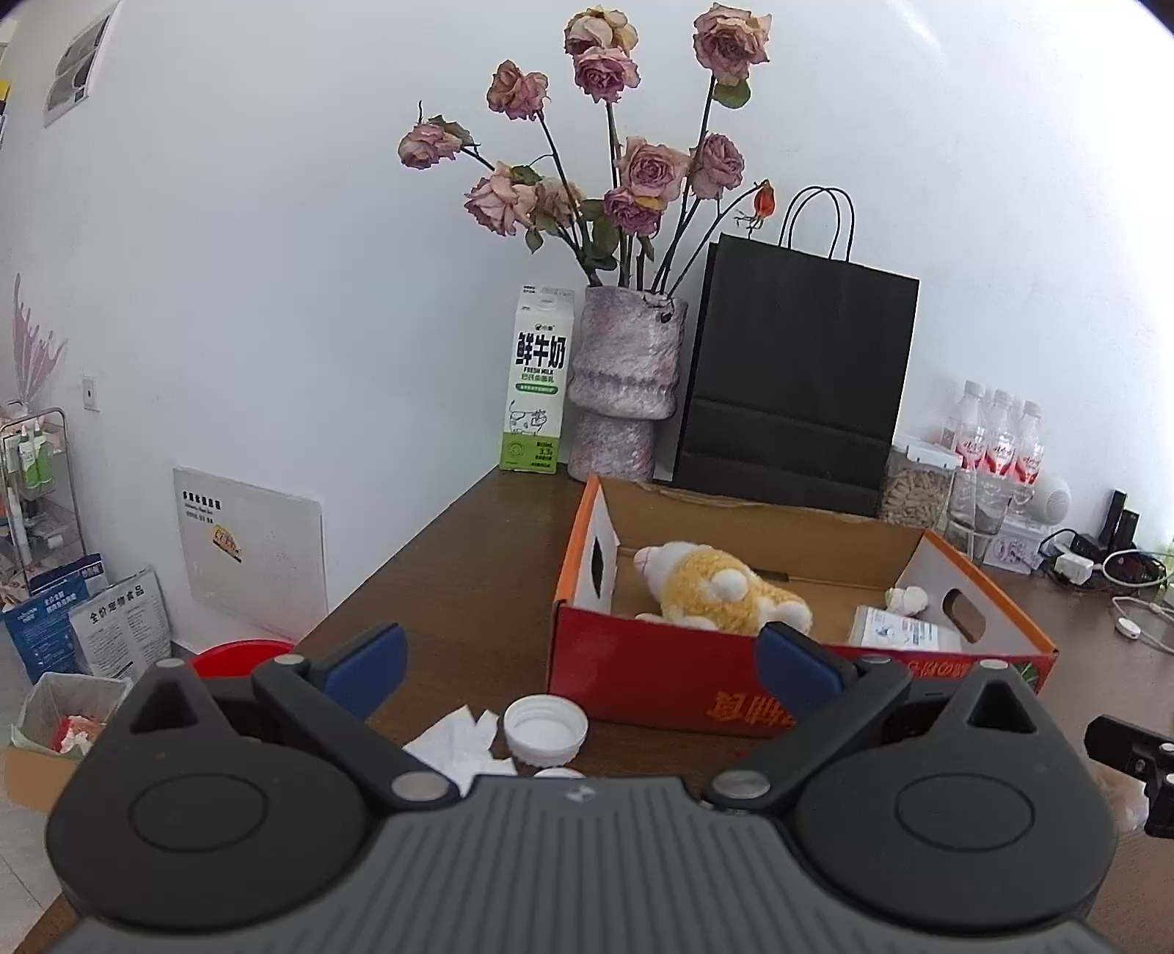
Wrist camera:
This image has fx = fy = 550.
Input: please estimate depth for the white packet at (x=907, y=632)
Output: That's 32.1 cm.
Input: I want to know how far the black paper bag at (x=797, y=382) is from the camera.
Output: The camera is 60.8 cm from the black paper bag at (x=797, y=382).
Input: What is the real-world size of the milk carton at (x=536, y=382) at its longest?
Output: 23.7 cm end to end.
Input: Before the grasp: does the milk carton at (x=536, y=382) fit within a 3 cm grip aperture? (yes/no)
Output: no
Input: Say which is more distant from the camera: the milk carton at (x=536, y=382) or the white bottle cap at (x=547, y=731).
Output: The milk carton sits farther back.
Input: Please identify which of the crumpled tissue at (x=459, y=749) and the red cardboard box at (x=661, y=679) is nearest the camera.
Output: The crumpled tissue sits closer.
